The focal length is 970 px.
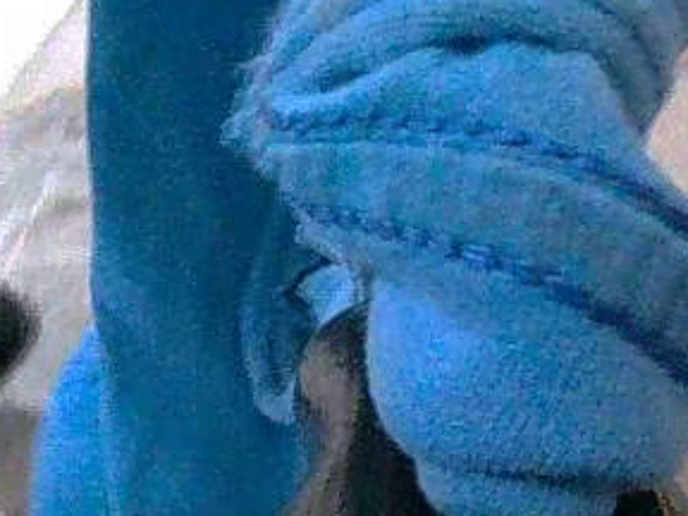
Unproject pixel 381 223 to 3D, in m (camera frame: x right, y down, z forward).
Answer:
(0.002, -0.002, 0.064)

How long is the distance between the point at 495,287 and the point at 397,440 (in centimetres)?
1.2

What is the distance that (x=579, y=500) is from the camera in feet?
0.192

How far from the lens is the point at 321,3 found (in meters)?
0.074

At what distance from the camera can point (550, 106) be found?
0.203 feet

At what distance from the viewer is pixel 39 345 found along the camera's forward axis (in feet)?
2.384

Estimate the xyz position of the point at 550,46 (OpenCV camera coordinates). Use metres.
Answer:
(0.014, -0.014, 0.066)

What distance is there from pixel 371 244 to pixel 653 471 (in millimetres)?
24

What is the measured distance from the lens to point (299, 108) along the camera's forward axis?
2.75 inches

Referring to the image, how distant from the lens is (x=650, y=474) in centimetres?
6.0

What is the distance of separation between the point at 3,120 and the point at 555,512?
30.80 inches

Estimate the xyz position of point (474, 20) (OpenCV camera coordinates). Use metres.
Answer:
(0.009, -0.016, 0.066)

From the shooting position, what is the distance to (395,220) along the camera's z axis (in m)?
0.063

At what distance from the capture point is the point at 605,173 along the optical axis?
2.35 inches

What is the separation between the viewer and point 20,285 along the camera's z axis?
2.425 ft

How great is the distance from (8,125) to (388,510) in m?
0.772

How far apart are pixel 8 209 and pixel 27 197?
0.055 feet

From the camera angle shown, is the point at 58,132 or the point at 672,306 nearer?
the point at 672,306
